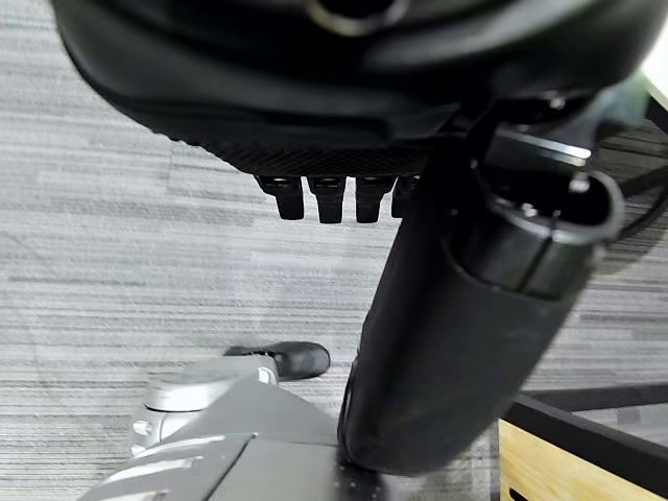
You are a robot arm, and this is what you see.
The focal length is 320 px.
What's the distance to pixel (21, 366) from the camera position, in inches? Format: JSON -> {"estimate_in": 20.6}
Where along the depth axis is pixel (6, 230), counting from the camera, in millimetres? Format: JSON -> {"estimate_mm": 541}
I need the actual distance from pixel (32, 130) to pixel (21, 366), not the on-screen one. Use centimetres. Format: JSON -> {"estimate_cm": 42.0}
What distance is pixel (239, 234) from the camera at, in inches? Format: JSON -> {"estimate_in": 24.1}
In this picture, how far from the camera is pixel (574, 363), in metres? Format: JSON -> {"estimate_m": 0.702}
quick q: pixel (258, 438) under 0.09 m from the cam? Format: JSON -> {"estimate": false}
